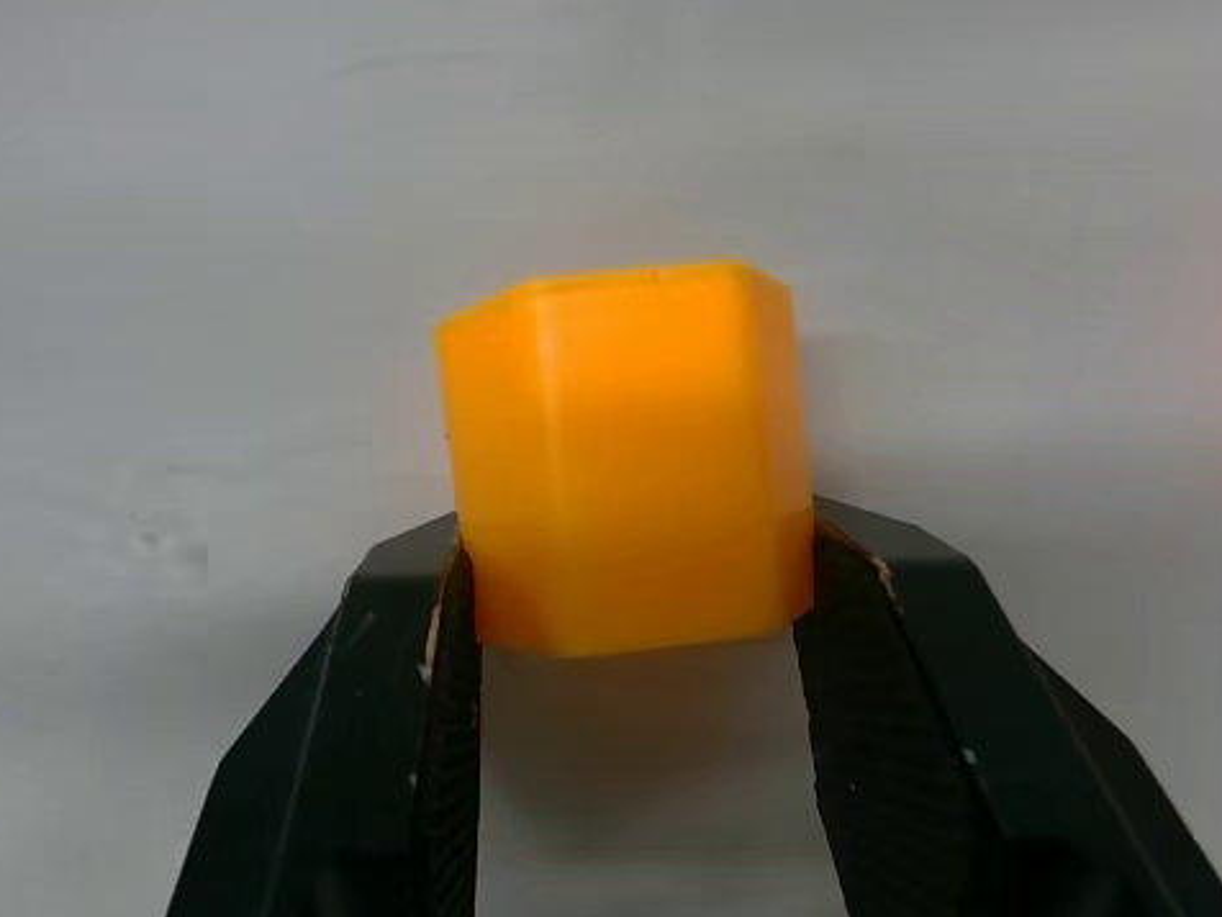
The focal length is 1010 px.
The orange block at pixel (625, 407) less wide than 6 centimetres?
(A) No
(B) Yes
B

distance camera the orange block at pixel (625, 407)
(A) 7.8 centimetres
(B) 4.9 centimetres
A

